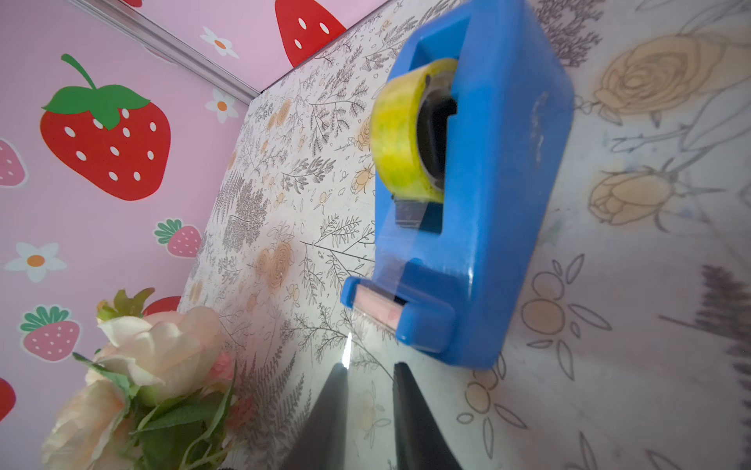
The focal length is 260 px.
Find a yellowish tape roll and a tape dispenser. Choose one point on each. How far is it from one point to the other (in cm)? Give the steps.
Yellowish tape roll: pixel (408, 180), depth: about 8.5 cm
Tape dispenser: pixel (473, 108), depth: about 7.7 cm
Offset in the image plane: about 2.5 cm
Depth offset = 8.5 - 7.7 = 0.8 cm
Total distance = sqrt(offset in the image plane^2 + depth offset^2) = sqrt(2.5^2 + 0.8^2) = 2.6 cm
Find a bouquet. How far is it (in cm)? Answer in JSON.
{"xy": [144, 418], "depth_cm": 15.5}
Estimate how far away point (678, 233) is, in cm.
7.4
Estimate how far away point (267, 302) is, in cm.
24.5
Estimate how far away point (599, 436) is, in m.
0.074
